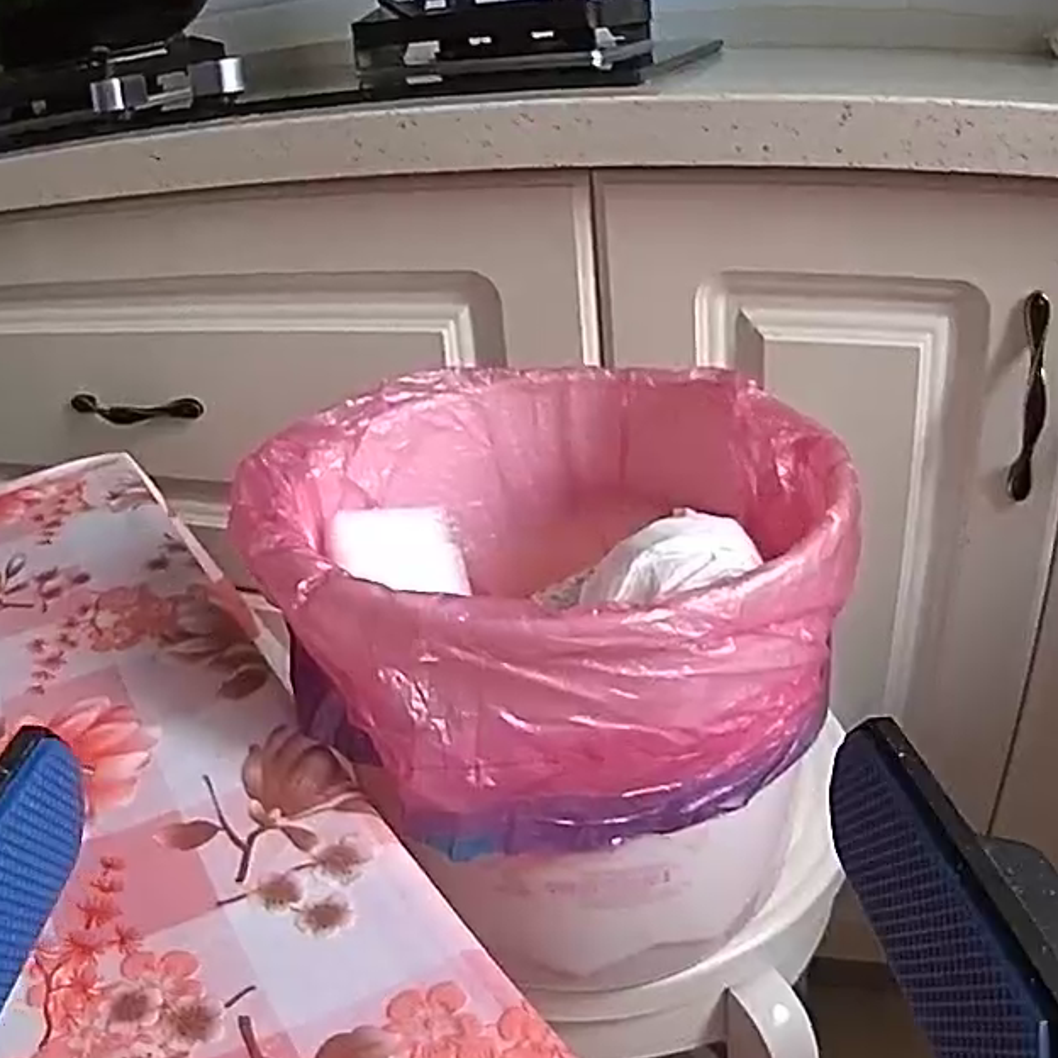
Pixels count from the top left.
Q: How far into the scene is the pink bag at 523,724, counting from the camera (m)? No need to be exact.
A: About 0.34 m.
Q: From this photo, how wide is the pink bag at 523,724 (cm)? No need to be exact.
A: My estimate is 20 cm.
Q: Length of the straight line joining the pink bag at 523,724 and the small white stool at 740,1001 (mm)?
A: About 229 mm.
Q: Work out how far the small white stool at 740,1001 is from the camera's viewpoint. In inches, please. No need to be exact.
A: Approximately 17 in.
